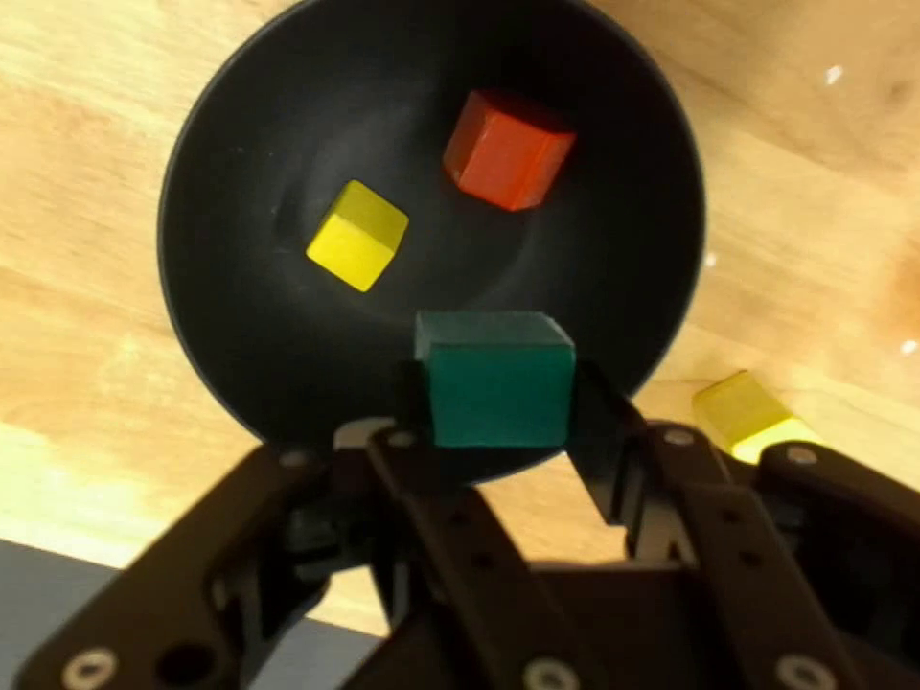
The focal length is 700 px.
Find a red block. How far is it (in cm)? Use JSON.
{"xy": [508, 151], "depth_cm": 22.8}
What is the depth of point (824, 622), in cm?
7.7
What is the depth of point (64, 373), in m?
0.310
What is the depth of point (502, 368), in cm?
15.4
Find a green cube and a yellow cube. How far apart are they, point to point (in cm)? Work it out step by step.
Green cube: at (502, 398), depth ~ 15.7 cm
Yellow cube: at (358, 235), depth ~ 25.6 cm
Gap in the image plane ~ 6.3 cm
Depth gap = 25.6 - 15.7 = 9.9 cm
Straight-line distance = sqrt(gap in the image plane**2 + depth gap**2) = sqrt(6.3**2 + 9.9**2) = 11.7 cm
